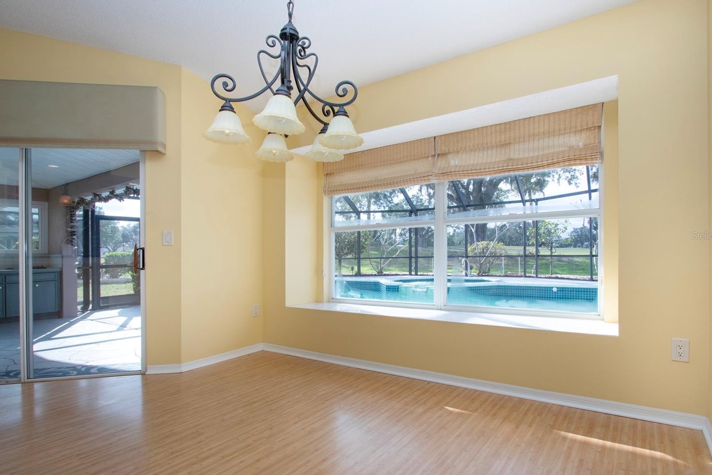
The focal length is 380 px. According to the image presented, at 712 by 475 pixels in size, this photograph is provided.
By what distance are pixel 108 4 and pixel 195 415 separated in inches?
114

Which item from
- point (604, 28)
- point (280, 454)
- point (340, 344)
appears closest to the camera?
point (280, 454)

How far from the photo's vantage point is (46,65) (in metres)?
3.15

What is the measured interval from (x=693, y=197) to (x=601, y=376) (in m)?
1.22

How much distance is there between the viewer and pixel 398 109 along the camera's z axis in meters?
3.38

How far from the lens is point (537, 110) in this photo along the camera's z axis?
308 centimetres

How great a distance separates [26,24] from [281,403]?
3.56 m

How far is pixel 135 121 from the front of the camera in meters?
3.23

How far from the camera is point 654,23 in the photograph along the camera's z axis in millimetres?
2399

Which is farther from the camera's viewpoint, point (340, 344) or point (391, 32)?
point (340, 344)

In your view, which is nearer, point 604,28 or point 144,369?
point 604,28

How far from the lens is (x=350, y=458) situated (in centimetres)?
201

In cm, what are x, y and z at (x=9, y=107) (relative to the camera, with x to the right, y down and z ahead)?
(-279, -105, 303)

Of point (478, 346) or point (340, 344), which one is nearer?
point (478, 346)

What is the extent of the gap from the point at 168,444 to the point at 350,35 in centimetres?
295

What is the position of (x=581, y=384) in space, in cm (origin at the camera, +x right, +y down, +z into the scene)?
(150, 98, 260)

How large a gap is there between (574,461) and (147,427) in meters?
2.42

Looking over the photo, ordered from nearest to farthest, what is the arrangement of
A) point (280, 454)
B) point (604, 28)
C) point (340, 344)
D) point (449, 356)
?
point (280, 454) → point (604, 28) → point (449, 356) → point (340, 344)

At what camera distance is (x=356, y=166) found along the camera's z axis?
14.0 ft

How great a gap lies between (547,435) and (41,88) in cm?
444

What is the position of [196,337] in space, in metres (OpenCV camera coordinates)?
(-1.50, 0.94, 3.58)

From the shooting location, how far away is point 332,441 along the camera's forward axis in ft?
7.18

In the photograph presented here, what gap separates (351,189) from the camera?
4.29 m
